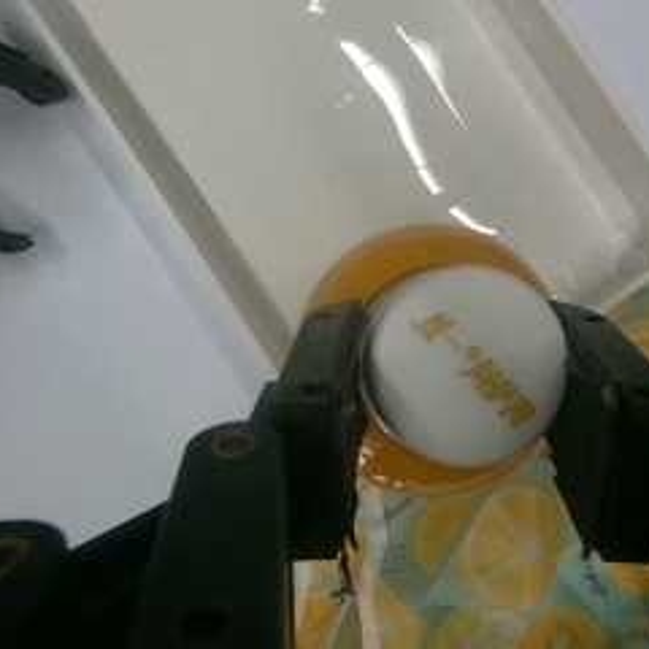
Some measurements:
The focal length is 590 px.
**Question:** Imagine the robot picked up the fruit-printed cloth bag at x=477, y=574 and placed it at the white cap at x=463, y=366. Would it have moved the object closer to the camera or farther from the camera?
**Answer:** closer

**Question:** In the wrist camera image, which vertical direction is the fruit-printed cloth bag at x=477, y=574 from the white cap at x=463, y=366? Reply with down or up.
**Answer:** down

**Question:** Is the white cap at x=463, y=366 less than 5.3 centimeters wide?
**Answer:** Yes.

